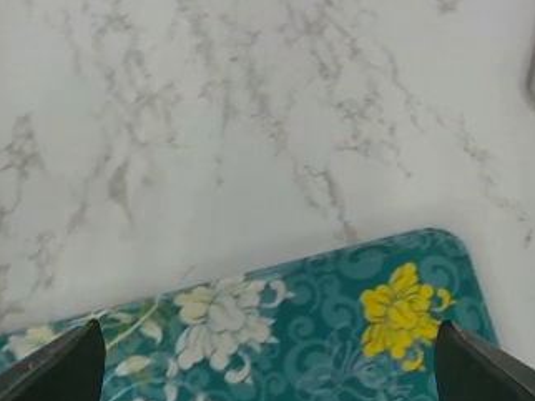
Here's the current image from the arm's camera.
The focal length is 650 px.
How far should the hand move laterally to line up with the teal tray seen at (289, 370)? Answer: It's 1.2 centimetres to the right.
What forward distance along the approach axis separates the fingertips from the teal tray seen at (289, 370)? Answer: 12.5 centimetres more.
